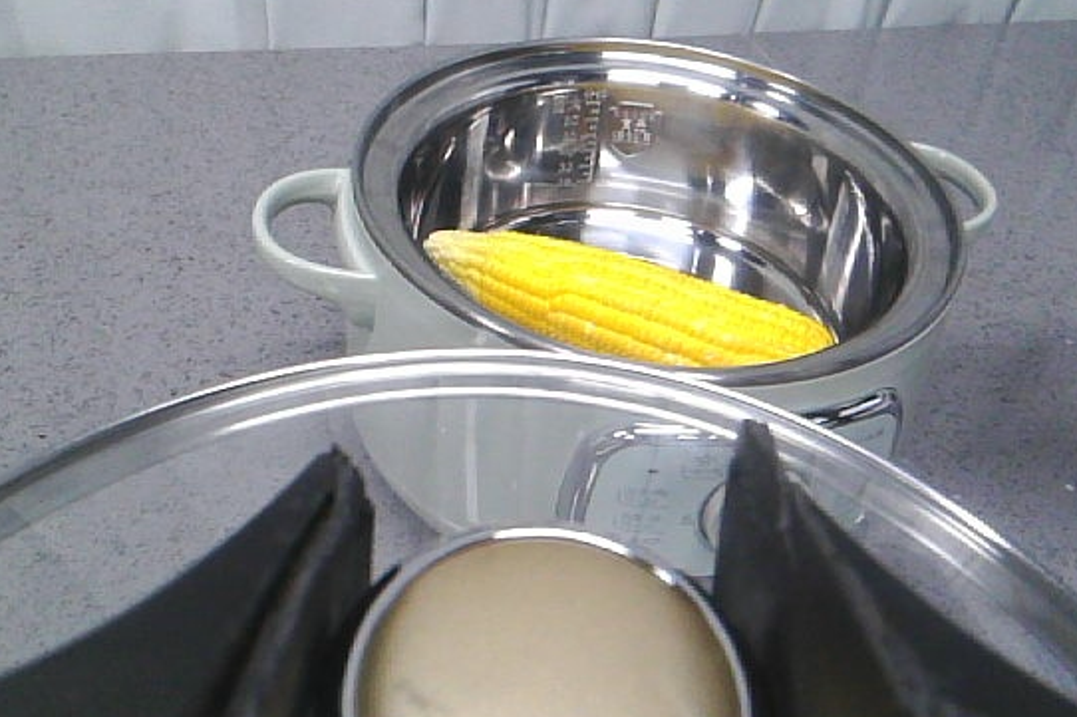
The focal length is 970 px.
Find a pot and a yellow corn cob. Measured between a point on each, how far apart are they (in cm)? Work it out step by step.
Pot: pixel (704, 163), depth ≈ 47.5 cm
Yellow corn cob: pixel (597, 298), depth ≈ 39.5 cm
Difference across the image ≈ 8.7 cm
Depth difference = 47.5 - 39.5 = 8.0 cm
Distance = sqrt(difference across the image^2 + depth difference^2) = sqrt(8.7^2 + 8.0^2) = 11.8 cm
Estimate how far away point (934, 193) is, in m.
0.394
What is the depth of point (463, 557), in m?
0.105
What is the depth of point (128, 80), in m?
0.668
